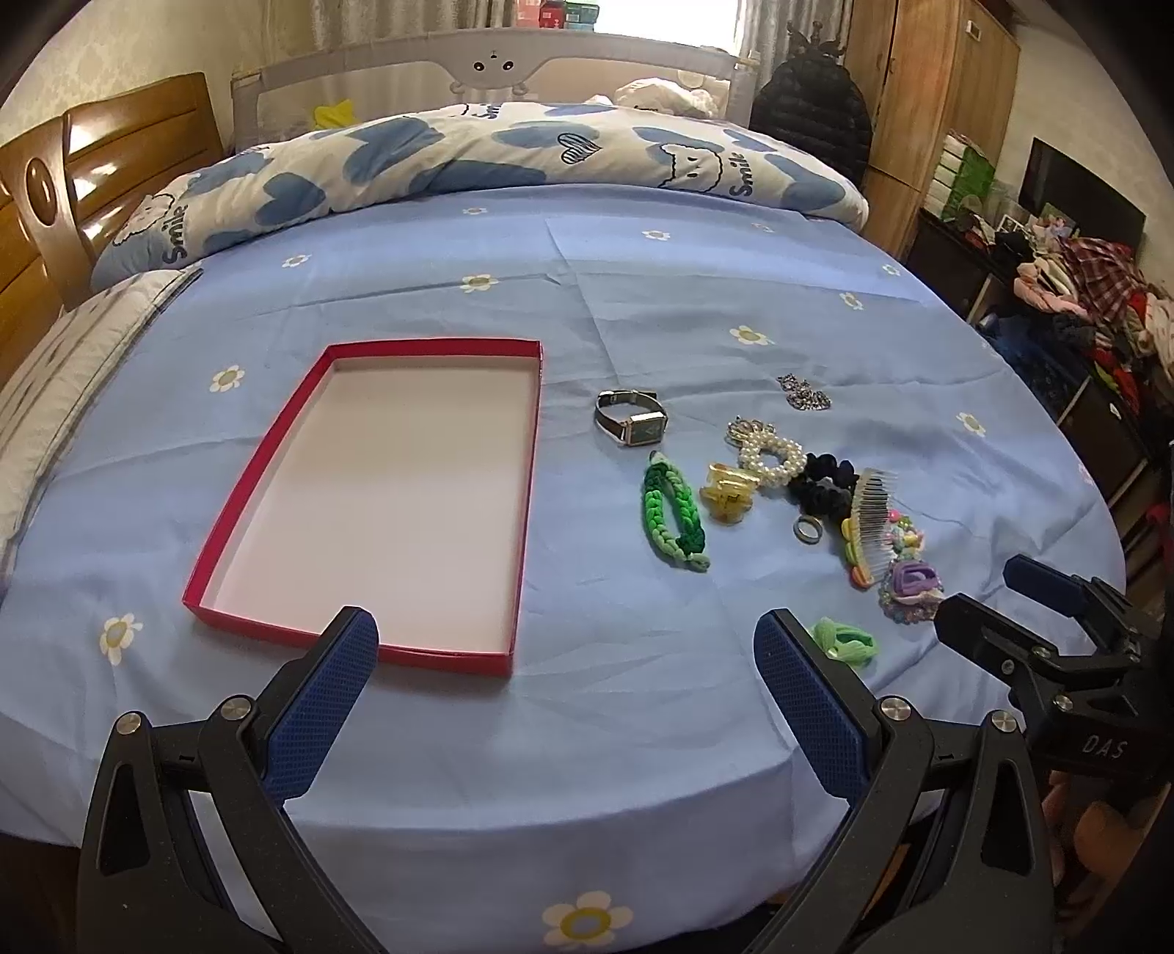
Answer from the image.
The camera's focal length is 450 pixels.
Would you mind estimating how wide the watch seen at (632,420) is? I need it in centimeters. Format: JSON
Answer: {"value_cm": 5.9}
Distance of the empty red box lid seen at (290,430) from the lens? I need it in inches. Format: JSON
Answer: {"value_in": 12.9}
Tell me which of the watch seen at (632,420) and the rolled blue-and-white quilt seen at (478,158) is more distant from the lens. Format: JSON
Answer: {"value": "rolled blue-and-white quilt"}
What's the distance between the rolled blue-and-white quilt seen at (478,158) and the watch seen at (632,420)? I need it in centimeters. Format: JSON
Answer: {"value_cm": 73.6}
